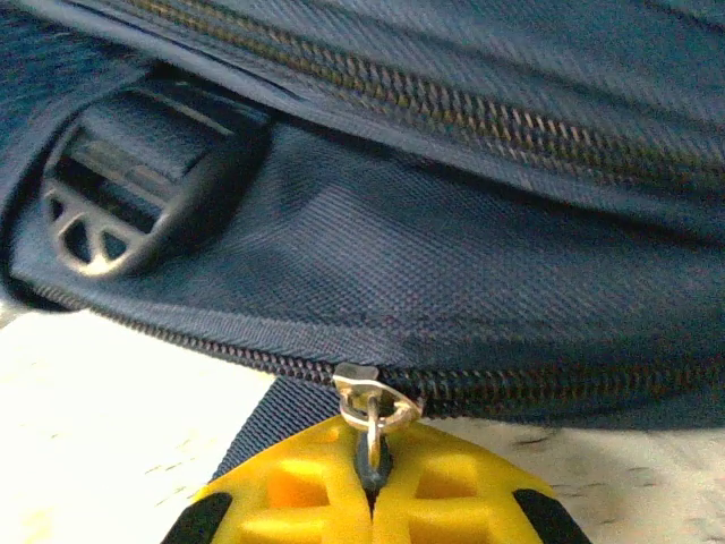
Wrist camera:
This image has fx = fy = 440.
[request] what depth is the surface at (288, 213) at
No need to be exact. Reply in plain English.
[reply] Seen from the camera, the surface at (288, 213) lies at a depth of 0.11 m.
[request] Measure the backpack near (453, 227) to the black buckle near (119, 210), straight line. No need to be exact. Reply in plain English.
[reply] Measured in 3D, the distance from the backpack near (453, 227) to the black buckle near (119, 210) is 0.08 m.
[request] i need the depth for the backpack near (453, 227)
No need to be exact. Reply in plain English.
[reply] The camera sees the backpack near (453, 227) at a depth of 0.10 m.
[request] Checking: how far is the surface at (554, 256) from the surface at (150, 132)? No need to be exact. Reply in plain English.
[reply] The vector from the surface at (554, 256) to the surface at (150, 132) has a length of 0.10 m.
